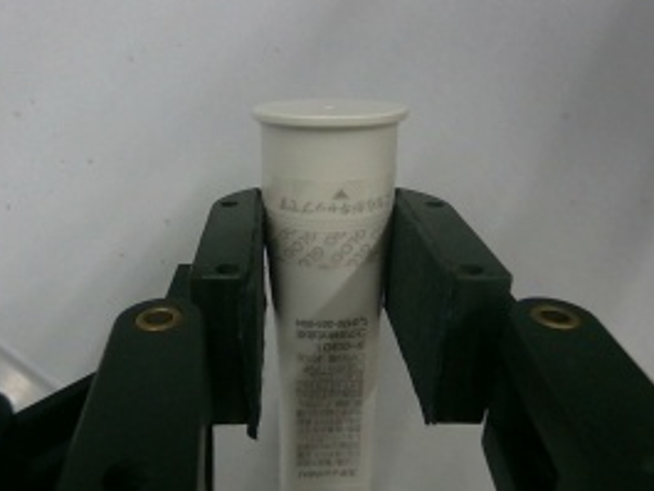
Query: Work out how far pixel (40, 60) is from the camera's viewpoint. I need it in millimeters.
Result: about 167 mm
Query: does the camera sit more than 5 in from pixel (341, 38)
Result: yep
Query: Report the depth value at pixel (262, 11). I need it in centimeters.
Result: about 18 cm
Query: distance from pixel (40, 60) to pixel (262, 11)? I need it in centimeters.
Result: about 7 cm
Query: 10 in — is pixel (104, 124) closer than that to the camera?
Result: yep
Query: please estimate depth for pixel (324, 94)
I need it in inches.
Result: about 7 in
